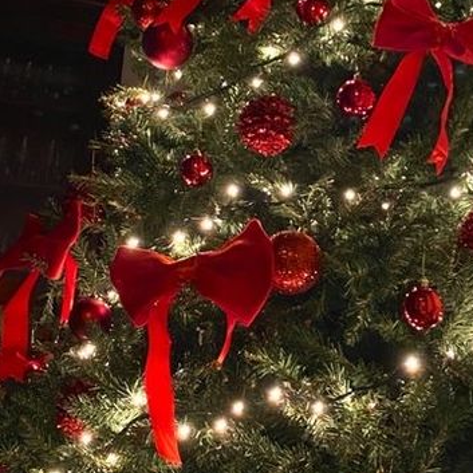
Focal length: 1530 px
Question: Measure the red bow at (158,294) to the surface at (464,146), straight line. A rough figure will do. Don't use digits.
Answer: Forty-five centimetres

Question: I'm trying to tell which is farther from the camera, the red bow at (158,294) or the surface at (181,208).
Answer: The surface at (181,208)

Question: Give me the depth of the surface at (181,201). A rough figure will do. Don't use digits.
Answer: One hundred eighty-nine centimetres

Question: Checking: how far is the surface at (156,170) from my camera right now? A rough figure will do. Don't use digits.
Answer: One hundred ninety-five centimetres

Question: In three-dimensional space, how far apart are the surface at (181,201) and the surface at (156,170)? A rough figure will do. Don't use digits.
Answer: Eight centimetres

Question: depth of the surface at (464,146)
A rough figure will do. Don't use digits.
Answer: One hundred eighty-seven centimetres

